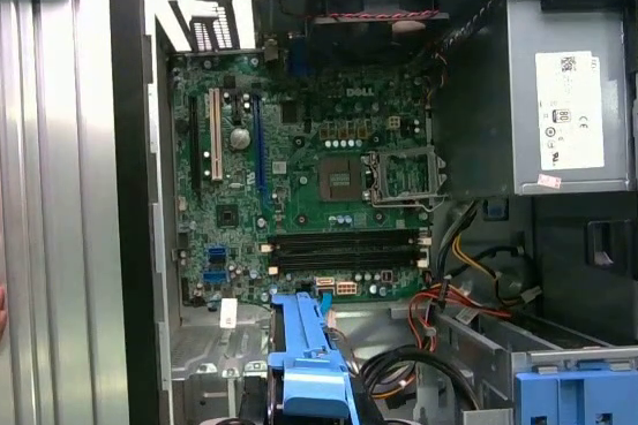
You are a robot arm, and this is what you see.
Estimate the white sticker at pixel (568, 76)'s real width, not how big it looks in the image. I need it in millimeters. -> 42 millimeters
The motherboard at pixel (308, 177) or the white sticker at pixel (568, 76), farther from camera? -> the motherboard
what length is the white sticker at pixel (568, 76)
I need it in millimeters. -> 78 millimeters
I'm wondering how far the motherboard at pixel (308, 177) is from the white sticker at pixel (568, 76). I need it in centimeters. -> 22.3 centimeters
